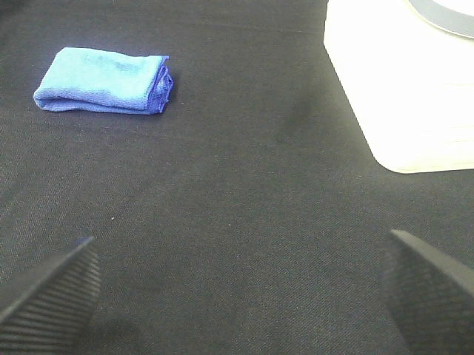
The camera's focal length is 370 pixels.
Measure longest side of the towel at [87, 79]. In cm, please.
About 17.4 cm
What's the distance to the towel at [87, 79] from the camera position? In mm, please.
About 519 mm
